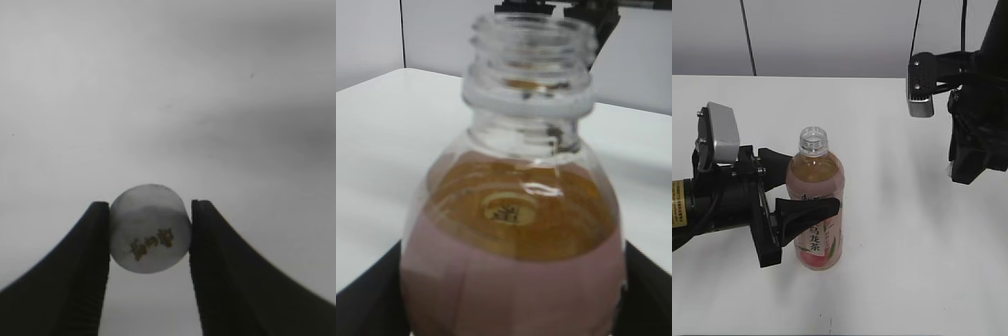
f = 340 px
### The cap at pixel (150, 228) from the spot at (148, 170), distance?
15.0 centimetres

### The spot at (174, 227) from the spot at (85, 325), distance?
4.3 centimetres

### The spot at (241, 32) from the spot at (223, 315), distance?
19.5 centimetres

### The spot at (167, 109) from the spot at (98, 253), distance?
16.3 centimetres

### Between the spot at (167, 109) and the spot at (98, 253), what's closest to the camera?
The spot at (98, 253)

